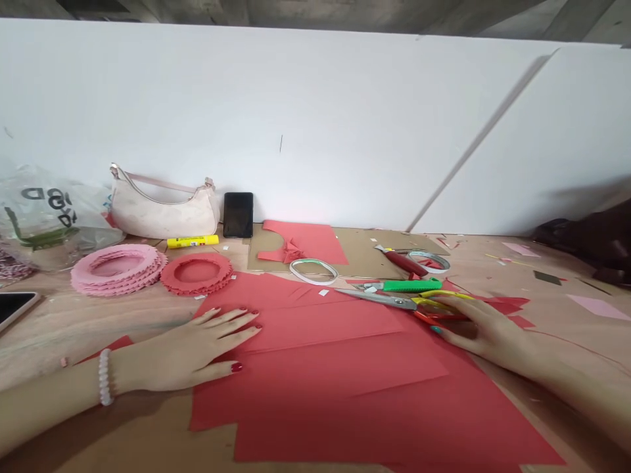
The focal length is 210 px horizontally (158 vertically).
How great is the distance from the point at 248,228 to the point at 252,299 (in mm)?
255

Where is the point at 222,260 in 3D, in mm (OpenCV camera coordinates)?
(-185, 65, 387)

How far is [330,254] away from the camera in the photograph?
0.506 metres

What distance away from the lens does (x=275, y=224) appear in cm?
58.5

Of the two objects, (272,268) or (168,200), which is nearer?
(272,268)

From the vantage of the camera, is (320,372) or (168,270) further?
(168,270)

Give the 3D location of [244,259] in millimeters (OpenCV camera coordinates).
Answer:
(-155, 67, 433)

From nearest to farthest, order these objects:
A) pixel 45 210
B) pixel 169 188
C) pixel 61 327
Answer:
pixel 61 327 → pixel 45 210 → pixel 169 188

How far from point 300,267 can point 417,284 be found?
22.2 cm

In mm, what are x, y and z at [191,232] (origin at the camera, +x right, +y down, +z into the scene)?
(-285, -14, 427)

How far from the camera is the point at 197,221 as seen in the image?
0.423m

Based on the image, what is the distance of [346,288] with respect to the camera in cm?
41.4

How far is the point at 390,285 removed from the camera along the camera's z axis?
1.456 feet

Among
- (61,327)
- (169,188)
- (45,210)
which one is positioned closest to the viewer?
(61,327)

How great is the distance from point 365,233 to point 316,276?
0.939 ft

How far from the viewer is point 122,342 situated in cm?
21.4

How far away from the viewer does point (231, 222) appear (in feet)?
1.651

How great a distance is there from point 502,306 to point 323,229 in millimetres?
382

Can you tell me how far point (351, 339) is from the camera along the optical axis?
31.1 cm

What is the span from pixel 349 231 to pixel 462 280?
0.272 m

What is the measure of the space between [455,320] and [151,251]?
549mm

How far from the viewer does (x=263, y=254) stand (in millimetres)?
446

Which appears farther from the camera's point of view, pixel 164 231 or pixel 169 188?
pixel 169 188
